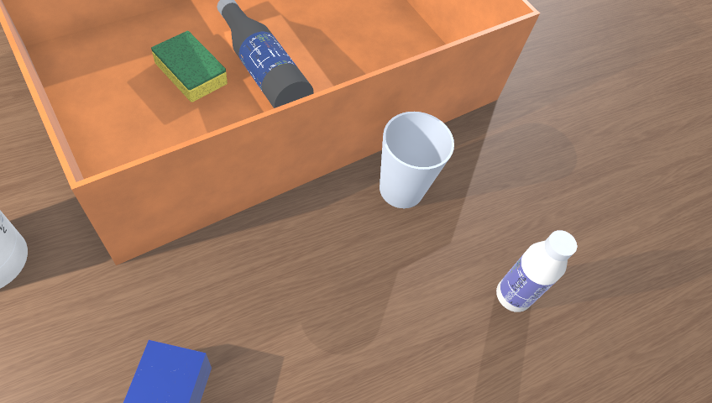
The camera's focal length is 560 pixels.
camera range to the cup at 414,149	0.75 meters
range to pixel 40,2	0.79 meters
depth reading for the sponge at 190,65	0.80 meters
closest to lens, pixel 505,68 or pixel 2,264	pixel 2,264
